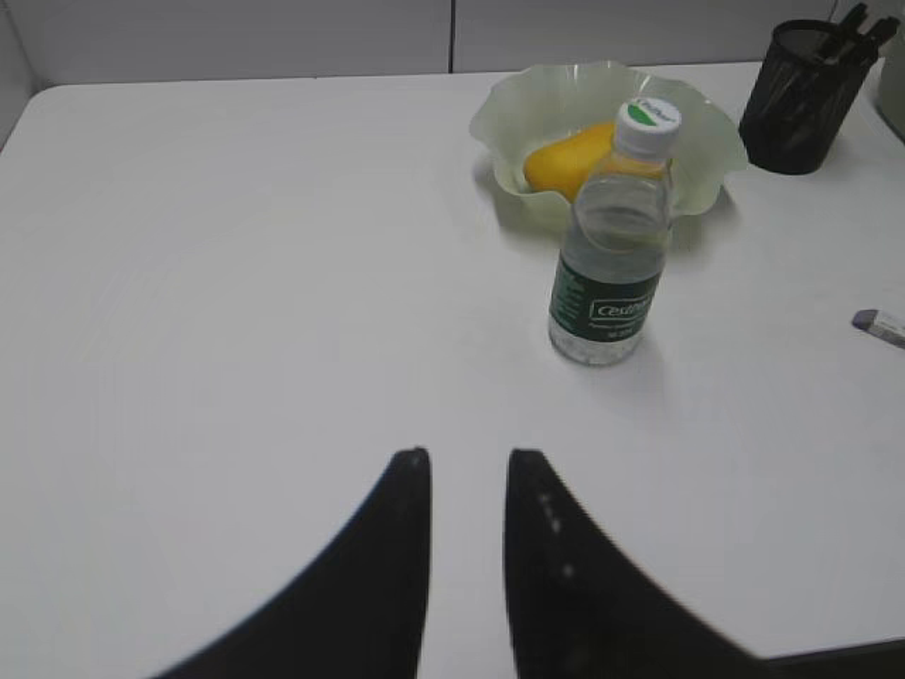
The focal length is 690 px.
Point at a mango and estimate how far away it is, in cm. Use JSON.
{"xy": [560, 166], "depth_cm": 53.0}
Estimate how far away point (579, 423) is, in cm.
42.0
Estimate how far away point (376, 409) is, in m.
0.42
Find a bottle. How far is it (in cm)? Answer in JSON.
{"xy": [617, 239], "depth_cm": 37.7}
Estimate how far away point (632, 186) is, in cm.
36.0
